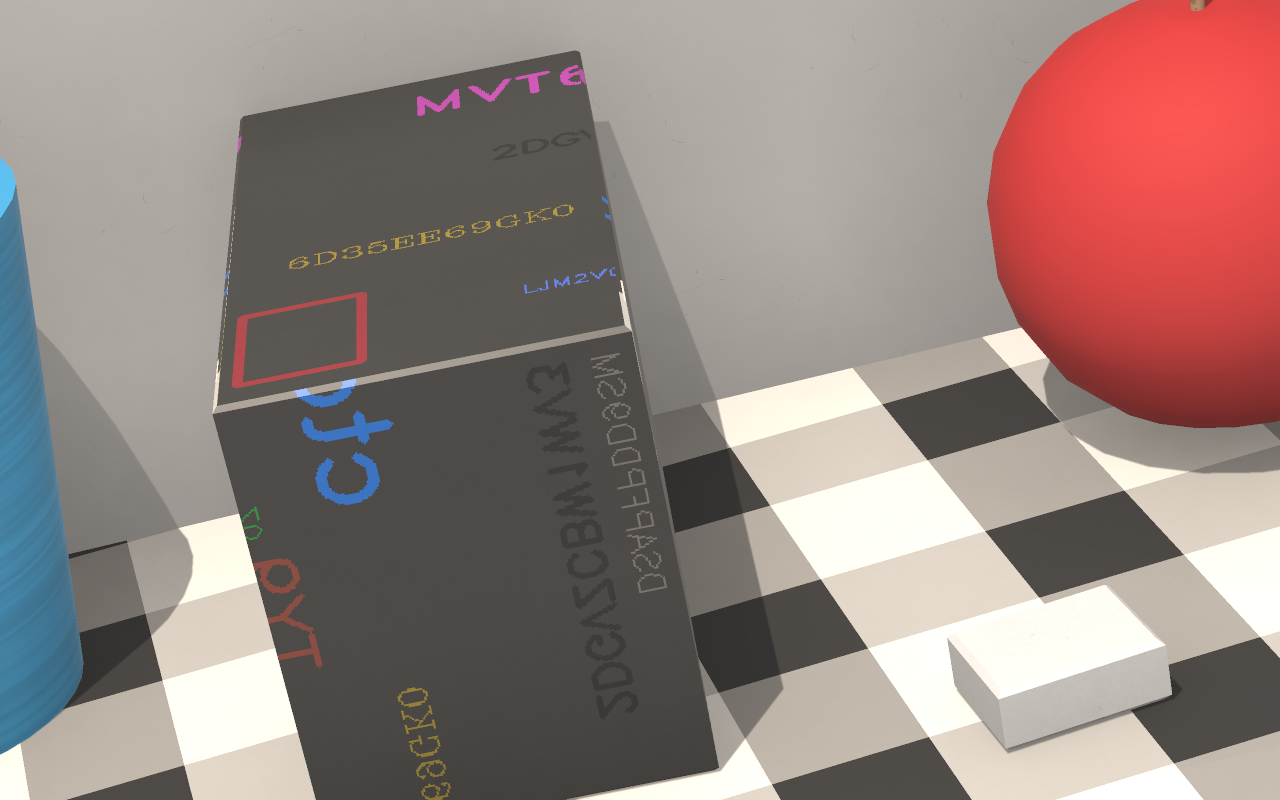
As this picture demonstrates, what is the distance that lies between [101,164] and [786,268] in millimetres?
131

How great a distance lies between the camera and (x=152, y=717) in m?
0.554

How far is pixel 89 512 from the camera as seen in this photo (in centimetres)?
61.2

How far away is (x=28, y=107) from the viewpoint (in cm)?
57.7

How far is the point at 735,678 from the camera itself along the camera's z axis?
0.531 m

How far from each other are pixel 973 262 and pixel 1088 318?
7.5cm

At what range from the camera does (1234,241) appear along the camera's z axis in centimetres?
53.2

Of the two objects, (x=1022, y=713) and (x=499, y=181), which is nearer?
(x=1022, y=713)

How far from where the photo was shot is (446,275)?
502 mm

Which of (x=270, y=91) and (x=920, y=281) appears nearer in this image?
(x=270, y=91)

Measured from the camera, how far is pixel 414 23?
0.583 m

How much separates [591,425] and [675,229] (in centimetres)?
13.5

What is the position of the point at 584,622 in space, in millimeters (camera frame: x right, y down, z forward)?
(-9, 34, 493)

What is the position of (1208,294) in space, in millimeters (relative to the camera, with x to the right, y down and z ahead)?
(95, -18, 535)

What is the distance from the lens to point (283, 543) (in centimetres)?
48.4

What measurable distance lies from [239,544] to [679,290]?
96 mm

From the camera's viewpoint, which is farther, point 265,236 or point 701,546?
point 701,546

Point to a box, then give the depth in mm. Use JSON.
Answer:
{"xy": [453, 447], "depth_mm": 479}
